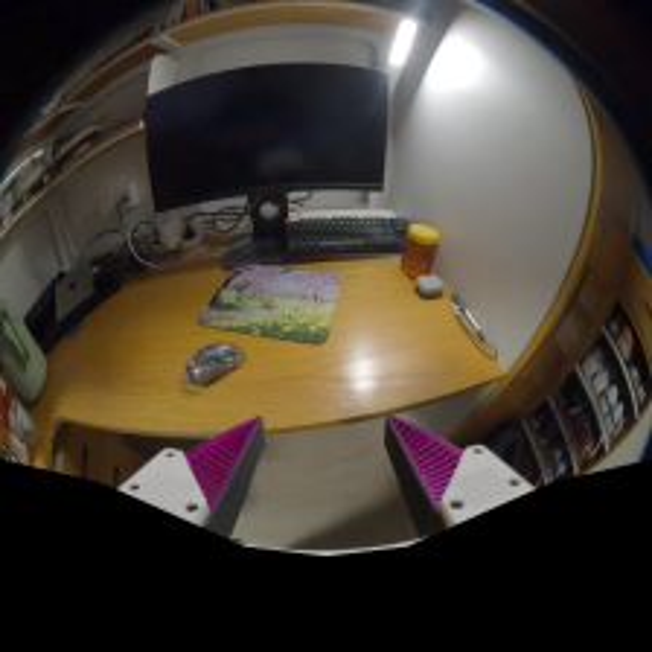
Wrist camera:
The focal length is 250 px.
1. At which pixel can you see a grey mouse, and how far away, in cm?
213,365, 36.6 cm
2. Point to the keyboard, then give the depth in cm.
344,234, 63.0 cm
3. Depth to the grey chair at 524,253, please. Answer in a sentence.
I can't answer that: there isn't a grey chair in the photo.
4. Give a pixel on a wooden desk, and its distance along the optical axis in cm.
350,356, 42.6 cm
5. Can you tell how far the dark monitor at 269,126 is from the camera? Tell me briefly.
Maybe 39.9 cm.
